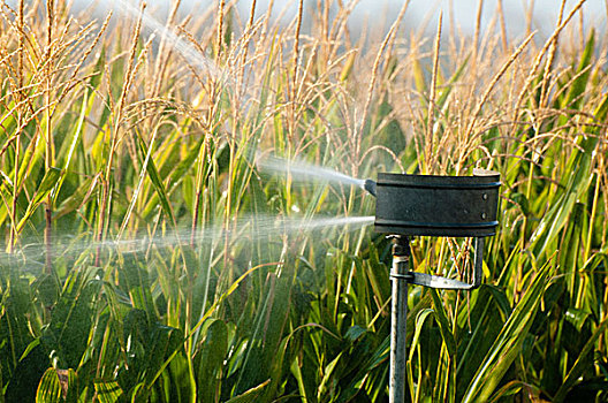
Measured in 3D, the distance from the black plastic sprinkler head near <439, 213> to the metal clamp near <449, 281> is 0.15 m.
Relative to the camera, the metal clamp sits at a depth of 2.18 m.
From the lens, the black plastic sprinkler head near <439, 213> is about 2.12 m away.
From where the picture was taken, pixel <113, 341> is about 2.35 m away.
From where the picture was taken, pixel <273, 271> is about 2.75 m away.
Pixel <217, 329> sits 2.41 m from the camera.
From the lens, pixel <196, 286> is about 2.51 m away.
